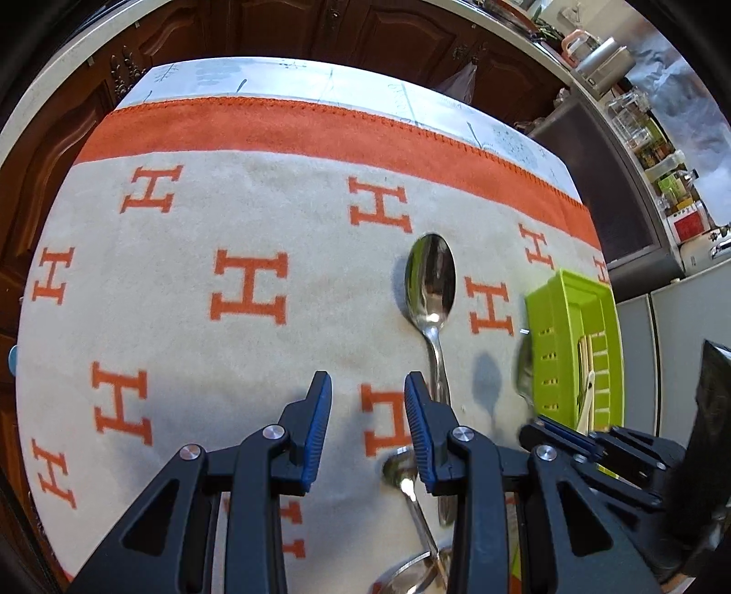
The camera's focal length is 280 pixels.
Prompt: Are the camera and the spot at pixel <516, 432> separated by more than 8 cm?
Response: yep

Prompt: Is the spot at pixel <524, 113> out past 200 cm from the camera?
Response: nope

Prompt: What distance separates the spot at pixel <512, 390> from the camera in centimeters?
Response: 19.2

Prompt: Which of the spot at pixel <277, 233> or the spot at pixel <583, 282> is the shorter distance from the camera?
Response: spot at pixel <277, 233>

